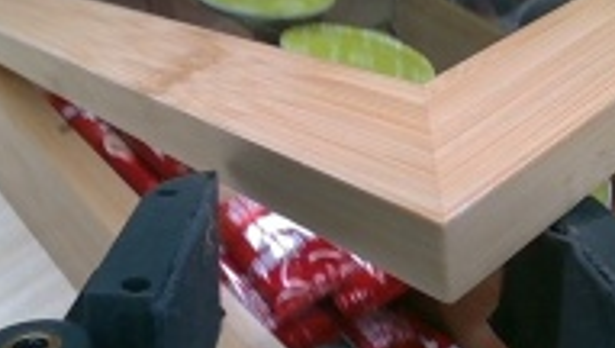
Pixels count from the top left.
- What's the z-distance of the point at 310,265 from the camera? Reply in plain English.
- Along the camera's viewing axis, the point at 310,265 is 19.1 centimetres out.
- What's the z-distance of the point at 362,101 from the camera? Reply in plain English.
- Along the camera's viewing axis, the point at 362,101 is 10.1 centimetres out.
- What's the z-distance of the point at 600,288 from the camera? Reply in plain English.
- Along the camera's viewing axis, the point at 600,288 is 7.3 centimetres out.
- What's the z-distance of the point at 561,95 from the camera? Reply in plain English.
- Along the camera's viewing axis, the point at 561,95 is 9.2 centimetres out.
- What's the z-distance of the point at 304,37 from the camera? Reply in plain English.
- Along the camera's viewing axis, the point at 304,37 is 23.5 centimetres out.
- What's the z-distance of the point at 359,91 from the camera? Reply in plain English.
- Along the camera's viewing axis, the point at 359,91 is 10.4 centimetres out.
